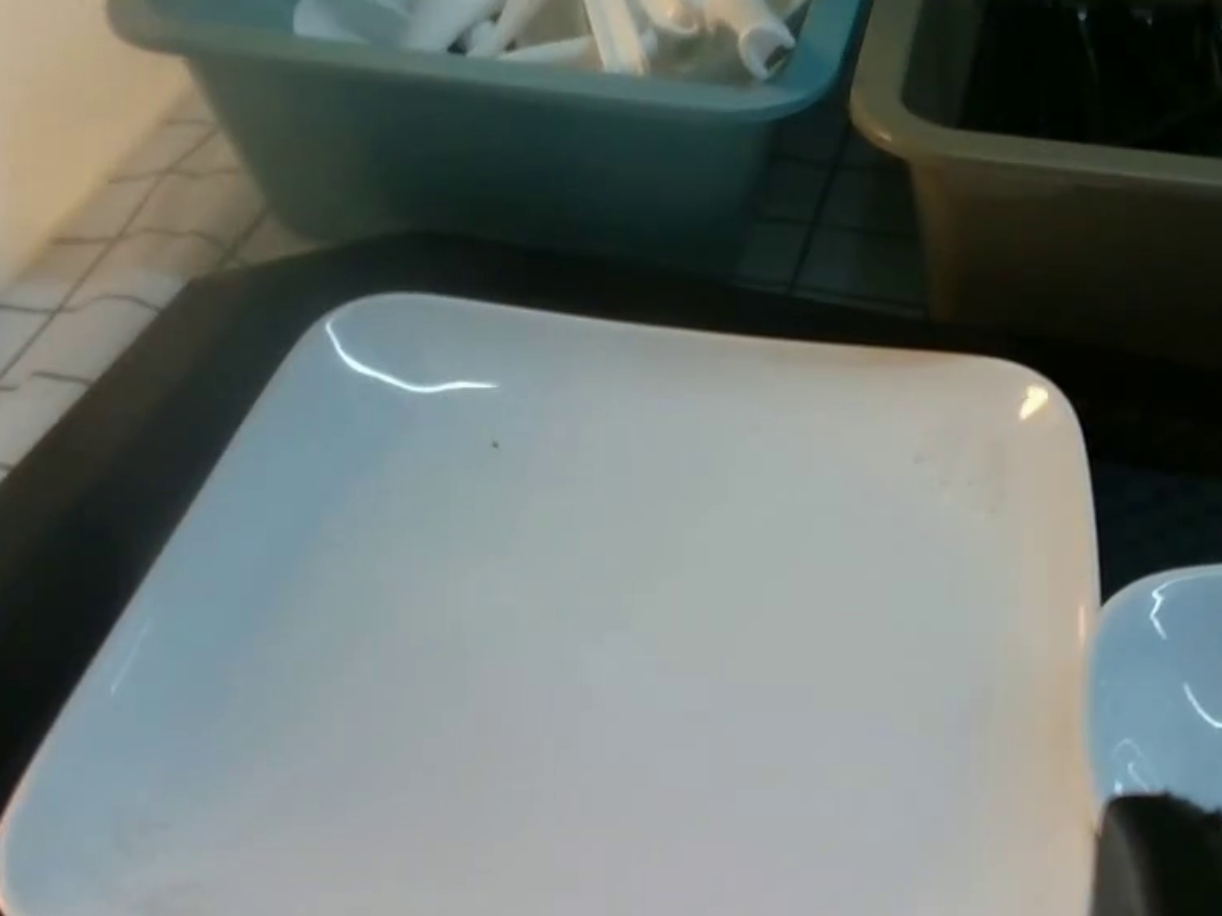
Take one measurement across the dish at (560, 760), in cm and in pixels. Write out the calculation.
Physical span ~ 24.6 cm
Edges: (103, 649), (1084, 759)
Apparent span = sqrt((1084 - 103)**2 + (759 - 649)**2) = 987 px
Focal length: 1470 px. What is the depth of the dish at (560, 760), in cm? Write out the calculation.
Depth = focal length * physical span / apparent span = 1470 * 24.6 / 987 = 36.6 cm
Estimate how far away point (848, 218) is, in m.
0.56
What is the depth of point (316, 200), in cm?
51.9
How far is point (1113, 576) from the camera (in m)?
0.42
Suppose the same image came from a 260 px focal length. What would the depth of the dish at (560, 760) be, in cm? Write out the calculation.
Depth = focal length * physical span / apparent span = 260 * 24.6 / 987 = 6.5 cm
